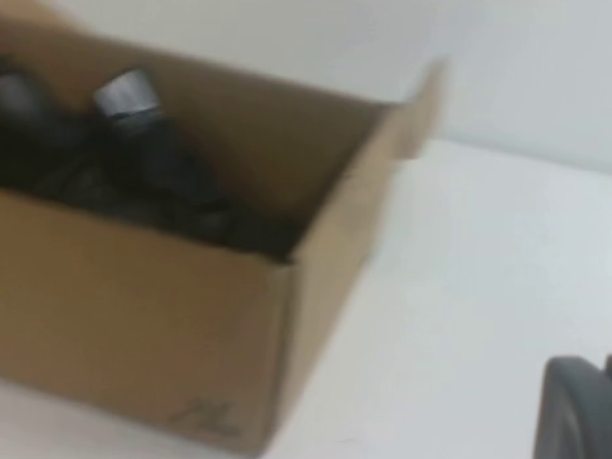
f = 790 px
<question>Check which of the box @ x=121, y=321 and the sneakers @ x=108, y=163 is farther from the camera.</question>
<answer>sneakers</answer>
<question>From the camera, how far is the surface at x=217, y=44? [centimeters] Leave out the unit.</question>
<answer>82.7</answer>
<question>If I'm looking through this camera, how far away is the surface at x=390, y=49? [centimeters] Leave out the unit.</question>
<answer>76.5</answer>
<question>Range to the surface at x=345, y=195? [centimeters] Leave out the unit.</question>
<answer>39.5</answer>
